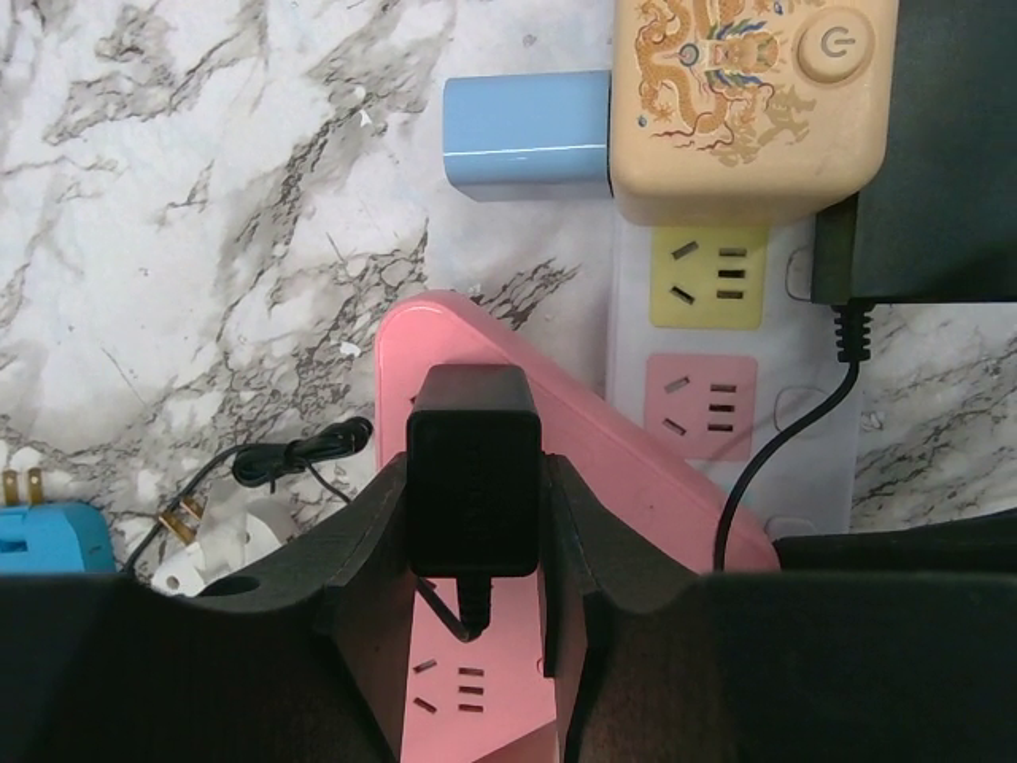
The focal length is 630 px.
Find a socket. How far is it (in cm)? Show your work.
Pixel: (707, 278)
Endpoints: (652, 276), (765, 279)
Size in pixels = √((765 - 652)² + (279 - 276)²) = 113 px
Real size ≈ 3.5 cm
Depth = focal length · real size / size in pixels = 630 · 3.5 / 113 = 19.5 cm
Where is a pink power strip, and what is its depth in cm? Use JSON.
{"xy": [479, 695], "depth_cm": 19.2}
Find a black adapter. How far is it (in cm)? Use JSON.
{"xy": [927, 234], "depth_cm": 14.8}
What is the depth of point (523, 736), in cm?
19.4
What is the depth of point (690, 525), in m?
0.182
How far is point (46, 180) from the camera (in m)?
0.254
